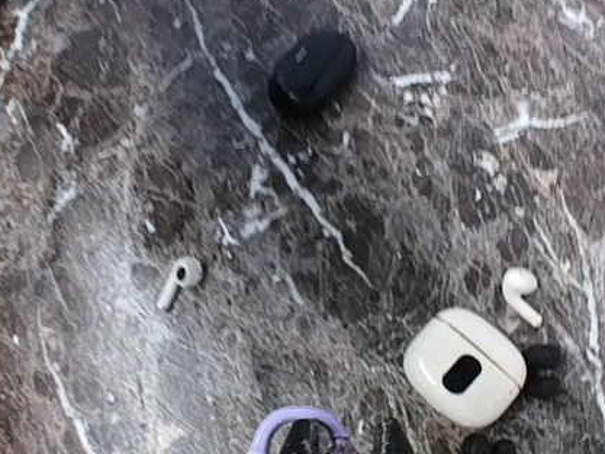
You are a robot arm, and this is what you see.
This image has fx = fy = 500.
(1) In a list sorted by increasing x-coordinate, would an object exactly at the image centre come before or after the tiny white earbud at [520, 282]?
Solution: before
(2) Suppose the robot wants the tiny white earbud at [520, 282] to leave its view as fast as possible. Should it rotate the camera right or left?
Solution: left
